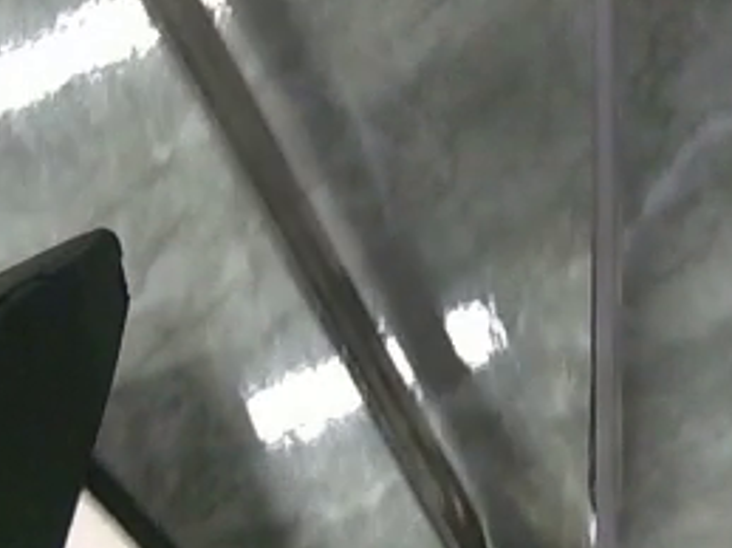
From where the picture was taken, the spot at (120, 105) is about nineteen centimetres away.
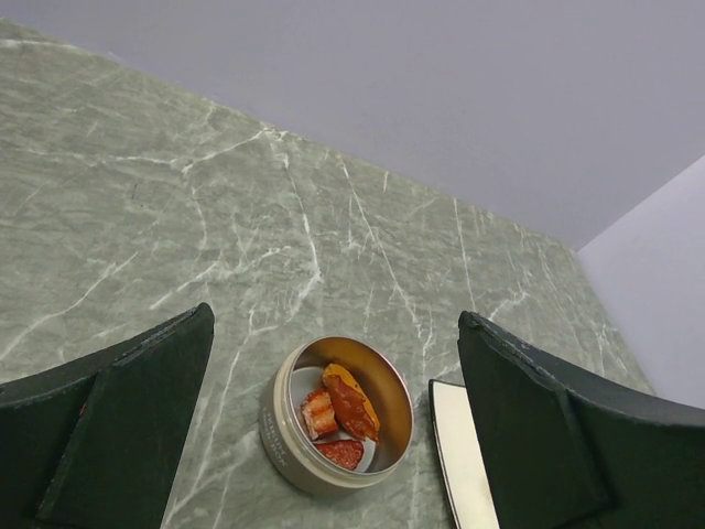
From where the picture was taken, the spot at (316, 326) is about forty-two centimetres away.
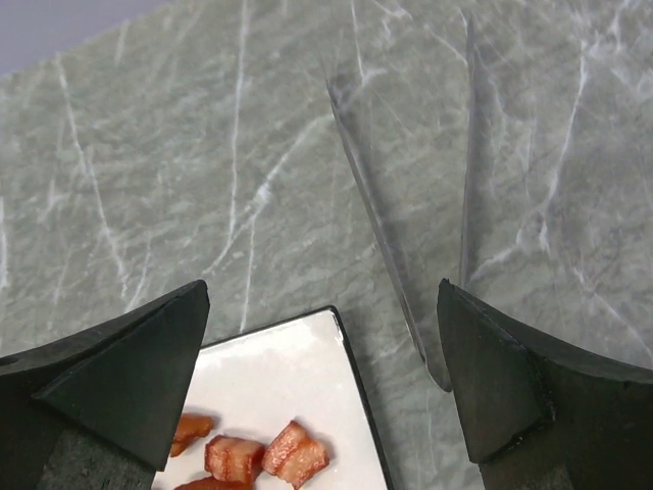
From where the picture was taken, the spot at (349, 262) is about thirty centimetres away.
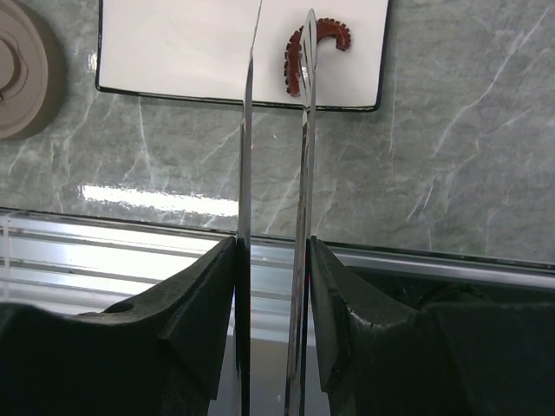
From where the picture was taken, the spot at (166, 12) is about twenty-five centimetres away.
